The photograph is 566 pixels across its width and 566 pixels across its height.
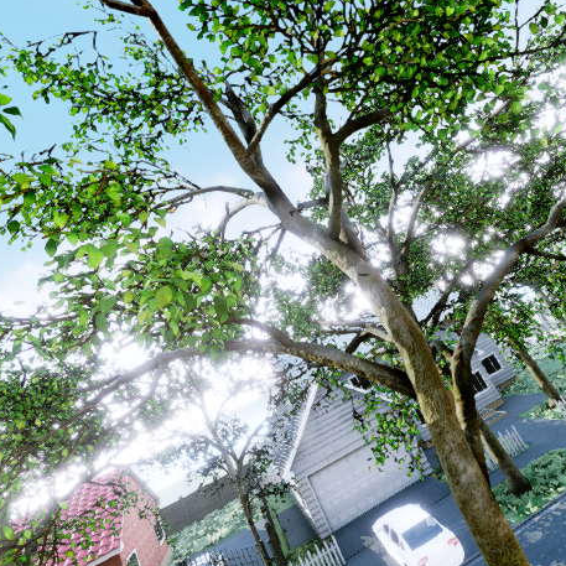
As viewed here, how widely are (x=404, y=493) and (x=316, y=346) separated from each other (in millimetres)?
15556

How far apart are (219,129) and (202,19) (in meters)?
2.93

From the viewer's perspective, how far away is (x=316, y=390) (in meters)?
19.5

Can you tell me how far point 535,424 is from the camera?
2017 cm

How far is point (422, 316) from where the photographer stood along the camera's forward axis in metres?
30.7

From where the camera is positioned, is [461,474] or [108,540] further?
[108,540]

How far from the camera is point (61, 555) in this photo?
20.2 metres

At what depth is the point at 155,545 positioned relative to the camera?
25879 millimetres

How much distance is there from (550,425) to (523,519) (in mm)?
7553

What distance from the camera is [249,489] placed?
56.1ft

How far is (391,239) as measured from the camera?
50.6 feet

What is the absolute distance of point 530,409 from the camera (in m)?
22.5

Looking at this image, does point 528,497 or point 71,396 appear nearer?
point 71,396

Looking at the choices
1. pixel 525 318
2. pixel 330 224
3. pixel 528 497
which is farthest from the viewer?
pixel 528 497

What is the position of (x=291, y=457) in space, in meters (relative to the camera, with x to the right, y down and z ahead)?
(0.39, 7.84, 18.46)

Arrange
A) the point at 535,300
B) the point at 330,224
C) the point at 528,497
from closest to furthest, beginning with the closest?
the point at 330,224, the point at 535,300, the point at 528,497

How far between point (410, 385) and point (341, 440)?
1506 cm

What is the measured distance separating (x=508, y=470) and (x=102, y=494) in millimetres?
21077

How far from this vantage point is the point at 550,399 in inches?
833

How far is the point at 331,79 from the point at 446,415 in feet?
15.9

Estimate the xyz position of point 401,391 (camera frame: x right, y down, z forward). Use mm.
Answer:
(1636, 1478, 5556)

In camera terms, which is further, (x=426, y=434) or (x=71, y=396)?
(x=426, y=434)

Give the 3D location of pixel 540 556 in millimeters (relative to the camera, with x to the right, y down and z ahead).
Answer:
(7129, 7525, 11457)
